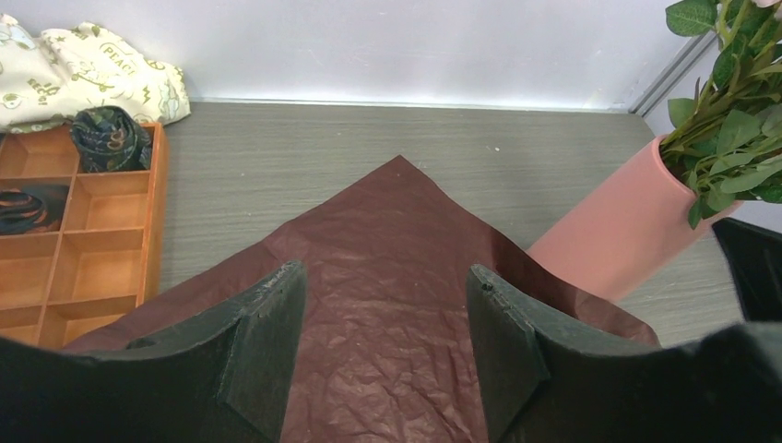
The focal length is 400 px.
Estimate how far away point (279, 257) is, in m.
0.513
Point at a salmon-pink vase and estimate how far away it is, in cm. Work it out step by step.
Pixel: (622, 233)
Edges: (597, 188), (663, 264)
Apparent size = sqrt((663 - 597)**2 + (264 - 188)**2) = 101 px
True size ~ 9.7 cm
Distance = focal length * true size / apparent size = 400 * 9.7 / 101 = 38.4 cm
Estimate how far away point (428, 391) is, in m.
0.459
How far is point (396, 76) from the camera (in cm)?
69.5
